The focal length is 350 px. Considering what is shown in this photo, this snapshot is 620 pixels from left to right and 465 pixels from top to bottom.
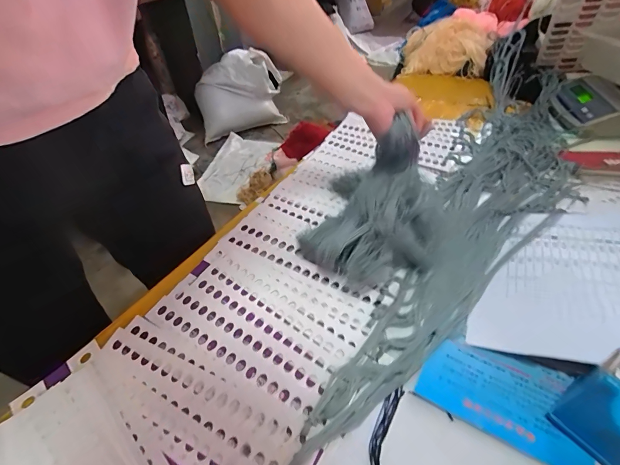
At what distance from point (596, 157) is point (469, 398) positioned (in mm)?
480

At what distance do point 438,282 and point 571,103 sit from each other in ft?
1.841

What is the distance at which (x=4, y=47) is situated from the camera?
18.0cm

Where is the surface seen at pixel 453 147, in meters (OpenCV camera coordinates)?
(0.265, -0.157, 0.640)

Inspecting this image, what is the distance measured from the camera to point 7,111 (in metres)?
0.226

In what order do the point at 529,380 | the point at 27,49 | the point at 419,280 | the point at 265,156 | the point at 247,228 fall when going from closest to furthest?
the point at 27,49 → the point at 529,380 → the point at 419,280 → the point at 247,228 → the point at 265,156

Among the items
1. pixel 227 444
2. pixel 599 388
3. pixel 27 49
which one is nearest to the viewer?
pixel 27 49

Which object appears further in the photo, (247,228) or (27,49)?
(247,228)

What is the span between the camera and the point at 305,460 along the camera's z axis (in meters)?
0.282

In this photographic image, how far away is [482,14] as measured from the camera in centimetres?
87.3

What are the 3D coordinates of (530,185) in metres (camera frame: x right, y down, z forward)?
(0.344, -0.074, 0.540)

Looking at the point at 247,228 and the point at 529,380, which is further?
the point at 247,228

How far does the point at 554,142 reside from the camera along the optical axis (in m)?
0.599

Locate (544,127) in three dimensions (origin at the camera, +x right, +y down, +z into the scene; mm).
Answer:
(450, -202, 665)

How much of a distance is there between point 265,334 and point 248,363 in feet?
0.112

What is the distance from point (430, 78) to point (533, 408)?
855 millimetres

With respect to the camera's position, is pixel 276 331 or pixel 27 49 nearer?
pixel 27 49

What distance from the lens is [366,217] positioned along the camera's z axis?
0.432 m

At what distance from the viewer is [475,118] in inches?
28.48

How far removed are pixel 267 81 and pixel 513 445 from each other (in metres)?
2.005

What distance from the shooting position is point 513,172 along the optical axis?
0.561 meters

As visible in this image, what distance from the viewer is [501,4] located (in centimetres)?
87.2

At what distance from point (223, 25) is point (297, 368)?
1.999 metres
